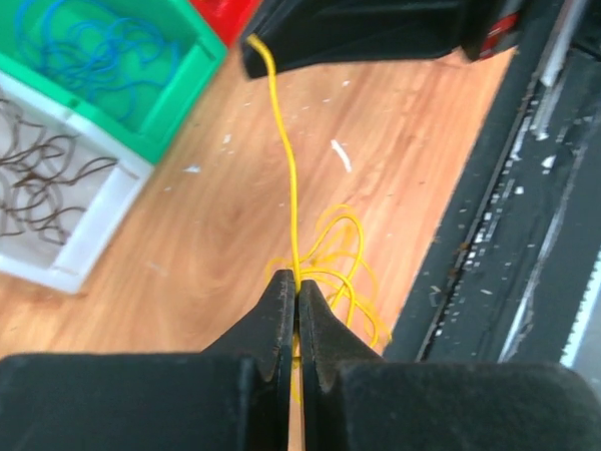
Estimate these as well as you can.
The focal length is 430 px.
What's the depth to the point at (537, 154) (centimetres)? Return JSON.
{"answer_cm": 42.7}
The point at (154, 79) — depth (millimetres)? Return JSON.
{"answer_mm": 395}
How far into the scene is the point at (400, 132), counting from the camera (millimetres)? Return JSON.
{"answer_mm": 415}
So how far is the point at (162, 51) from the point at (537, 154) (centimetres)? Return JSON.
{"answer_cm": 37.3}
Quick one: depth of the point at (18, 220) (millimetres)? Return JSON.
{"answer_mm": 362}
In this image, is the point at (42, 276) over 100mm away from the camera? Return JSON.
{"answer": true}
